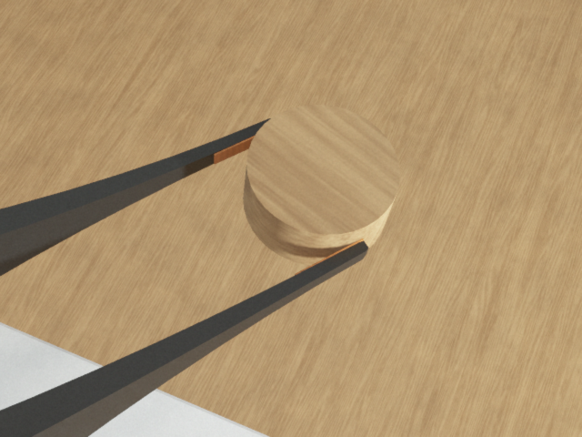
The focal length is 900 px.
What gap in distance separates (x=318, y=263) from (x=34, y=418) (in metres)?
0.091

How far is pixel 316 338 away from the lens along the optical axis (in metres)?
1.322

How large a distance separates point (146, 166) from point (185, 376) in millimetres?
1069

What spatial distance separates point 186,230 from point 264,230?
1165 millimetres

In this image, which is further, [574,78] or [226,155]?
[574,78]

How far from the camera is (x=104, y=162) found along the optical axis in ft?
4.954

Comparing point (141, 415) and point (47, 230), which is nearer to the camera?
point (47, 230)

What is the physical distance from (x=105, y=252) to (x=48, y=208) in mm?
1185

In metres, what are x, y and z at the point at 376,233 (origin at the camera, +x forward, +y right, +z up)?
(0.279, 0.026, -0.005)

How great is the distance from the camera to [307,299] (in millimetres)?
1354

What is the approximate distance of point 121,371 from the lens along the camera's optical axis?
0.781 feet

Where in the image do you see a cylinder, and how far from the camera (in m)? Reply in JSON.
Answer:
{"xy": [318, 182], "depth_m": 0.272}

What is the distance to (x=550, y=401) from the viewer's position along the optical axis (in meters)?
1.247

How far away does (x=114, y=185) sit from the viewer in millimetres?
270

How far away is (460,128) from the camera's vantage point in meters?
1.484

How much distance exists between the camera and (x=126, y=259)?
1415mm

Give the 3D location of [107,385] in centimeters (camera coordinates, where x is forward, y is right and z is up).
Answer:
(23.5, -4.8, -4.4)
